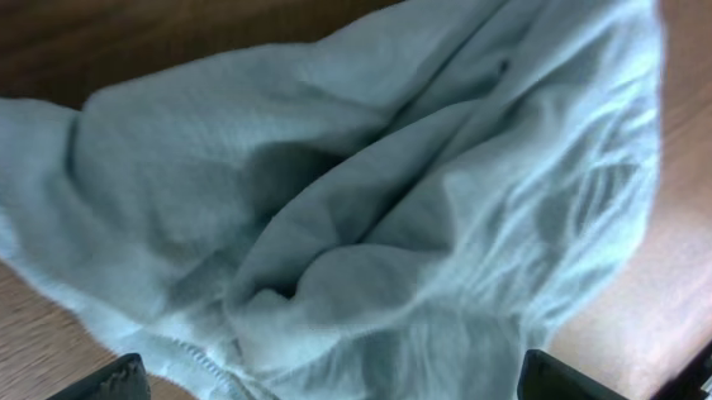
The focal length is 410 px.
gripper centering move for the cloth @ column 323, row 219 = 0.003 meters to the left, 0.026 meters up
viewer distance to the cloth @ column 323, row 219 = 0.109 meters
